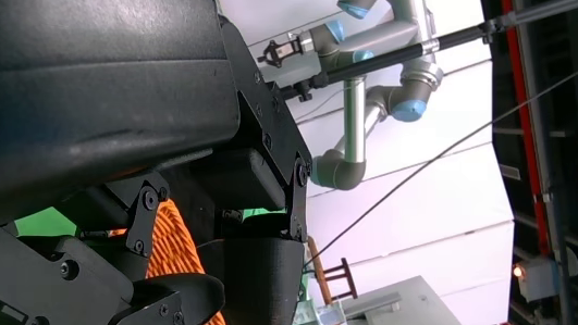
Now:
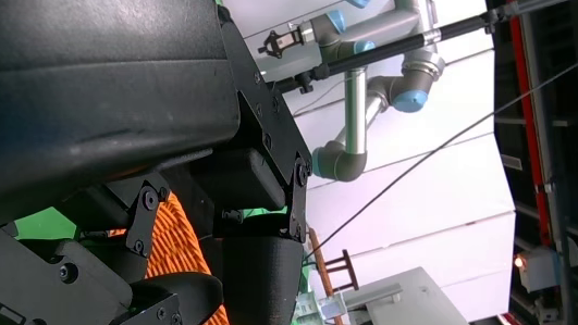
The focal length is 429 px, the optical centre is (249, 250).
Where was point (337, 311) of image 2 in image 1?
[336, 319]
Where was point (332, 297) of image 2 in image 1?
[331, 305]
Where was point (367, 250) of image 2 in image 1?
[366, 259]
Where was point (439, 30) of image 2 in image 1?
[437, 40]
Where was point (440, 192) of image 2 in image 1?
[439, 201]
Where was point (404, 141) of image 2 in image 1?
[403, 151]
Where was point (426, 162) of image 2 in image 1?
[424, 171]
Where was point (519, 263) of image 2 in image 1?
[518, 273]
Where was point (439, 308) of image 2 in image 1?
[438, 317]
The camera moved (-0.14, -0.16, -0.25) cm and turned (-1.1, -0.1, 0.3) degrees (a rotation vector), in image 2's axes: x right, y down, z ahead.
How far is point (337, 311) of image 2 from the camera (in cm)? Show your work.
In image 1: (336, 319)
Lens distortion: small
Without the rotation = (336, 319) rotated by (1.1, 0.1, -0.3) degrees = (337, 310)
Shift in y = 310 − 311 = -1 px, too small to triangulate
Depth by eye ≈ 101.2 cm
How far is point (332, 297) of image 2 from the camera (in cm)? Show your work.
In image 1: (331, 305)
Lens distortion: small
Without the rotation = (331, 305) rotated by (1.1, 0.1, -0.3) degrees = (332, 296)
Shift in y = 296 − 297 = -1 px, too small to triangulate
Depth by eye ≈ 101.8 cm
